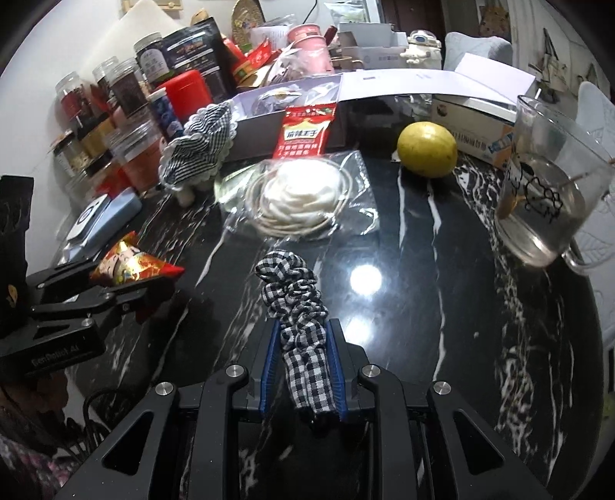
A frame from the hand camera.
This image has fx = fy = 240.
the spot at pixel <433, 114> depth (from camera) (cm)	21.3
distance from camera to the spot at pixel <114, 282> (cm)	12.9
Euclidean distance the spot at pixel <260, 193> to the spot at pixel <413, 112> (cm)	31.7
camera proximity the spot at pixel <413, 112> vs the spot at pixel <237, 133>	spot at pixel <237, 133>
the spot at pixel <123, 269>/the spot at pixel <260, 193> farther from lens	spot at pixel <260, 193>
